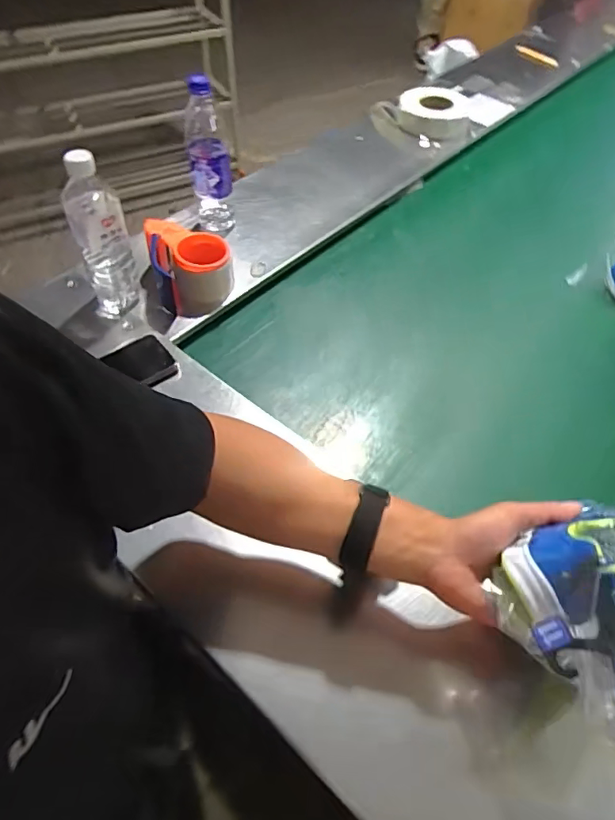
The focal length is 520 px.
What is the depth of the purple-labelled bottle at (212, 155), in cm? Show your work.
Edge pixels: (195, 74), (223, 237)
True size ≈ 25.8 cm
Size in the image = sqrt((223 - 195)^2 + (237 - 74)^2) = 165 px
Depth = focal length * true size / size in the image = 520 * 25.8 / 165 = 81.3 cm
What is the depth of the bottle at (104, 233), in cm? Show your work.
Edge pixels: (72, 150), (128, 312)
True size ≈ 23.2 cm
Size in the image = sqrt((128 - 72)^2 + (312 - 150)^2) = 171 px
Depth = focal length * true size / size in the image = 520 * 23.2 / 171 = 70.5 cm
